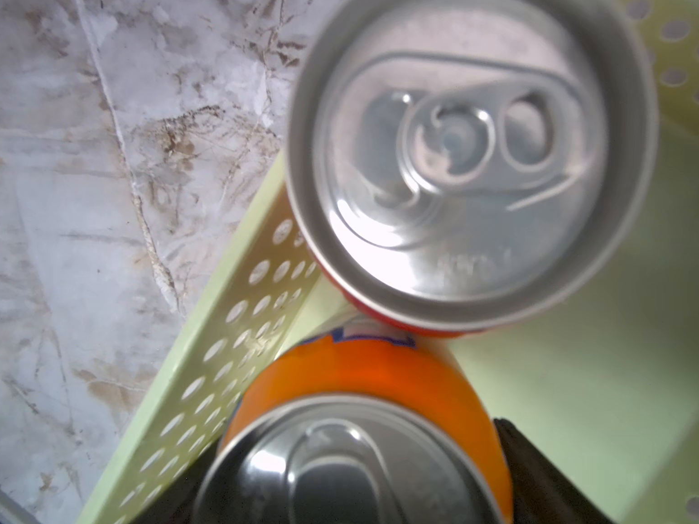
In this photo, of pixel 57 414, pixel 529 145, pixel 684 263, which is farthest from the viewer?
pixel 57 414

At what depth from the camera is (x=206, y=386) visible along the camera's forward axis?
11.8 cm

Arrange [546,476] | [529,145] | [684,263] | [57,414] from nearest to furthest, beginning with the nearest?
[529,145], [546,476], [684,263], [57,414]

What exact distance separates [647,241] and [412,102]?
16.1 cm

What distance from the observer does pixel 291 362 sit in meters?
0.065

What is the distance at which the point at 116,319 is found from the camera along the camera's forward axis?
0.653 ft

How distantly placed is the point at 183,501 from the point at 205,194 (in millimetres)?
151

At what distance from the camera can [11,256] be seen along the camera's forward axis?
0.213m

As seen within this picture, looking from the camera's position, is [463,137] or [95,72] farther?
[95,72]

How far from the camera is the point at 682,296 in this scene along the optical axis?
133mm

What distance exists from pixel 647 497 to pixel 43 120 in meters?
0.388

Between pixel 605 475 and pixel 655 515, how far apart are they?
0.021 m

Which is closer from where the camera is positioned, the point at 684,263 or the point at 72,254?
the point at 684,263

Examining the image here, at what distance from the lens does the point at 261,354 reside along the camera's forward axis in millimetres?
153

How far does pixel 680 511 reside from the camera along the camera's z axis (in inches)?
4.83

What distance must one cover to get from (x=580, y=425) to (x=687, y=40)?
6.27 inches

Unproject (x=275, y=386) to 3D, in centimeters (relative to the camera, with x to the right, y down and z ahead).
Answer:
(-1.4, 2.3, 6.1)

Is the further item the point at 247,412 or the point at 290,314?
the point at 290,314

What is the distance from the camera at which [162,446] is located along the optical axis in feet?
0.375

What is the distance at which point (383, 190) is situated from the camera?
49 millimetres

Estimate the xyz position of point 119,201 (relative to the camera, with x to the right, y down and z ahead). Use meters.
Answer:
(-0.138, -0.034, 0.196)

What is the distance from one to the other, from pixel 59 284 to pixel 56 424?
0.084m

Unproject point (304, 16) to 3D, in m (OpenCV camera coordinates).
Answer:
(-0.024, -0.126, 0.170)
